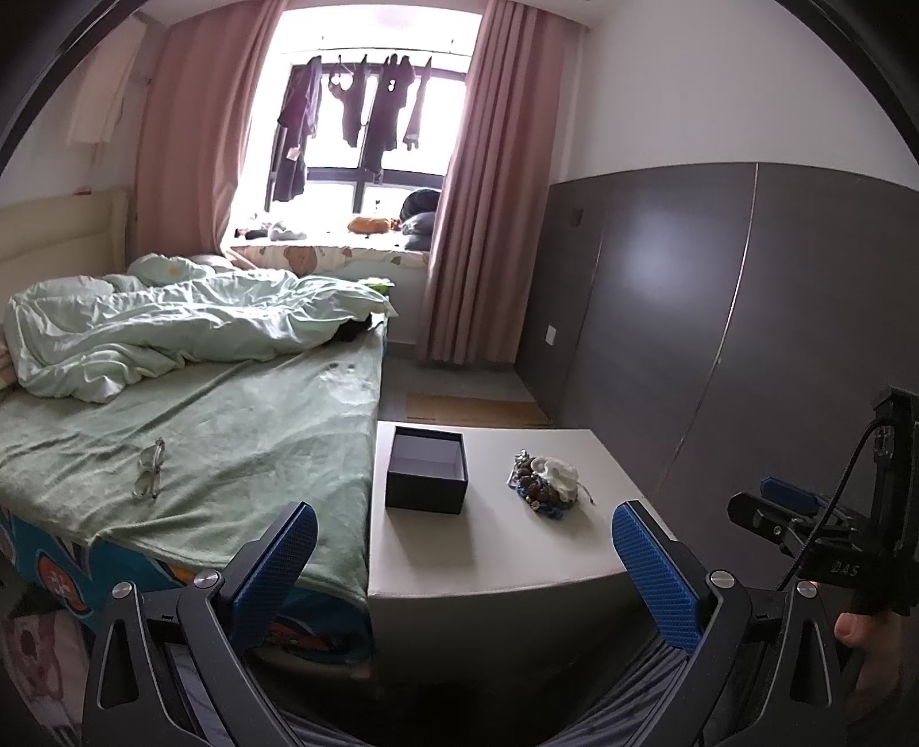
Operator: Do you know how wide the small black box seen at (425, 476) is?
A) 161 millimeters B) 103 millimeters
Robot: B) 103 millimeters
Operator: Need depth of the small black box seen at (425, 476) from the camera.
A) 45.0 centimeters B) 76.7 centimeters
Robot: A) 45.0 centimeters
